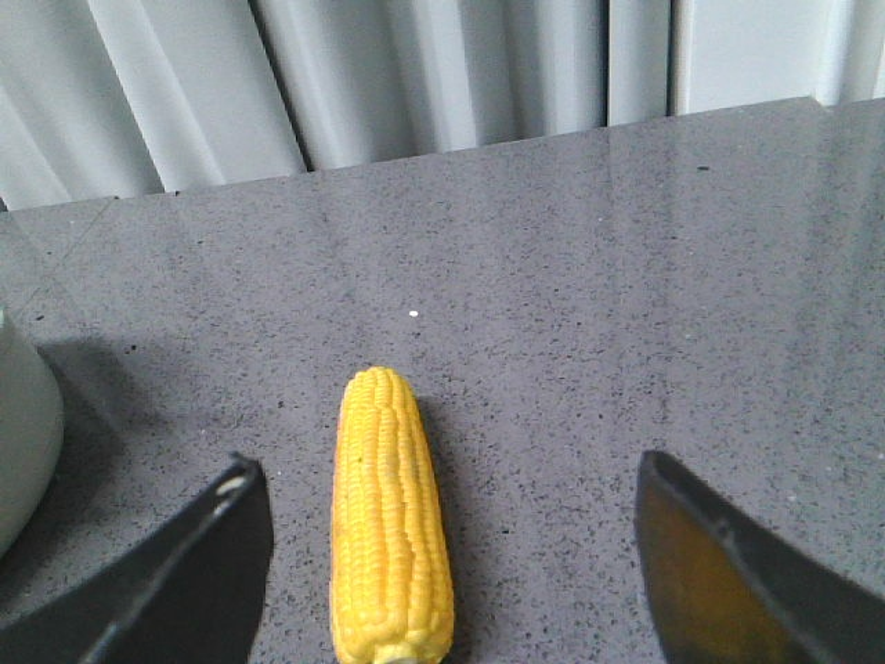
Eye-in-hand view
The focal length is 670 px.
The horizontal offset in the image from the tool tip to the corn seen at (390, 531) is 0.9 in left.
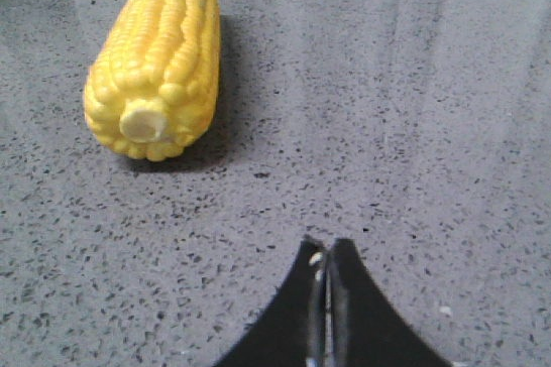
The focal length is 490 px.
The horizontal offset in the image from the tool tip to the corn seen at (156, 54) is 2.5 in left.
